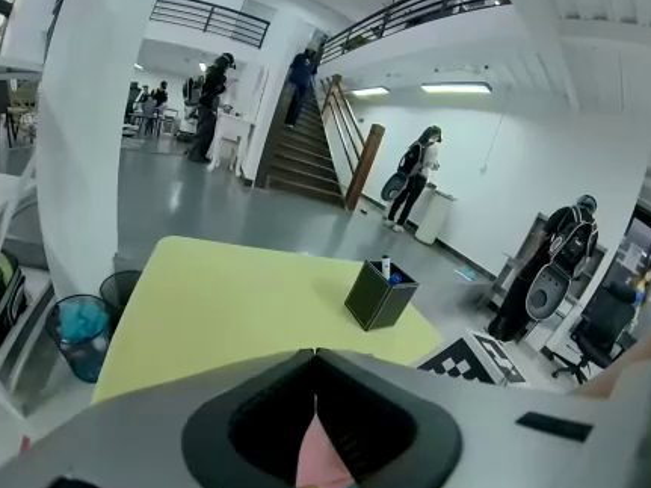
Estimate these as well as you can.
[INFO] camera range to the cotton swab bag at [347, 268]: Cotton swab bag not found.
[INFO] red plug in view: No.
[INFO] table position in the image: [227, 299]
